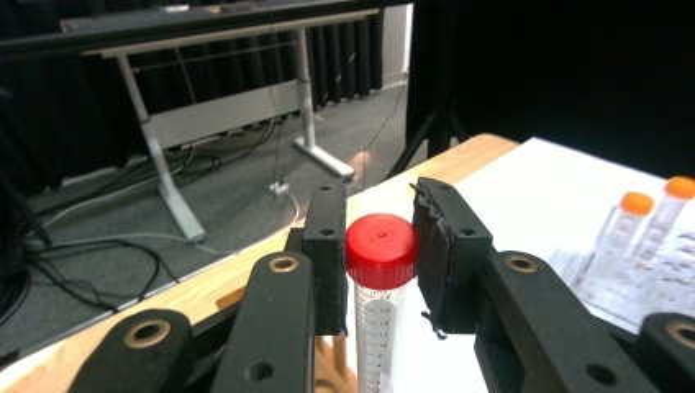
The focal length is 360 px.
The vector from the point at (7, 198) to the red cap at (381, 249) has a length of 152.5 centimeters.
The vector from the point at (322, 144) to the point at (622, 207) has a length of 181.7 centimeters.
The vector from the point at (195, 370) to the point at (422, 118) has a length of 166.6 centimeters.
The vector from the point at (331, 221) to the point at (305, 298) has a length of 2.6 centimeters.
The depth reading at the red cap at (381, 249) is 9.3 centimeters.
